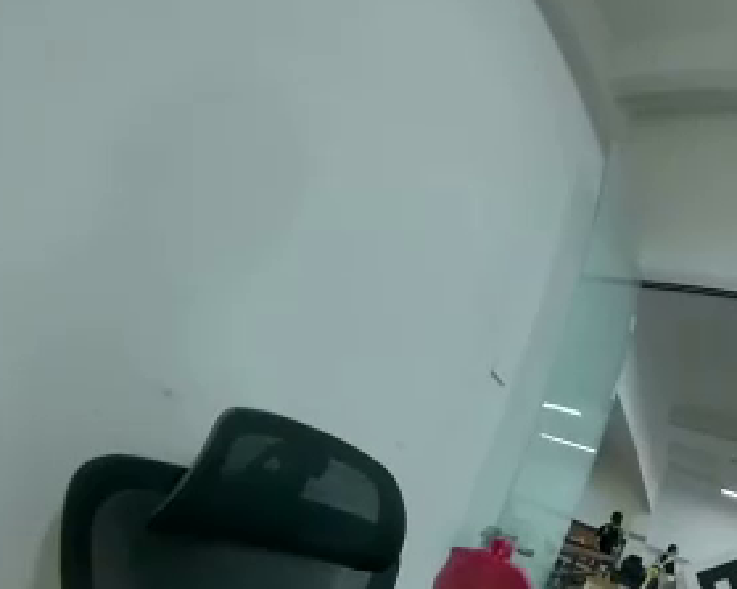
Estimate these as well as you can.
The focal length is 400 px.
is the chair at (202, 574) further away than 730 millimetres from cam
No.
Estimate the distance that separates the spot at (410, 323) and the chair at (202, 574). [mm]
586 millimetres.
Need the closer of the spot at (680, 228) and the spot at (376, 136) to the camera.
The spot at (376, 136).
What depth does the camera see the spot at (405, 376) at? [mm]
793 millimetres.
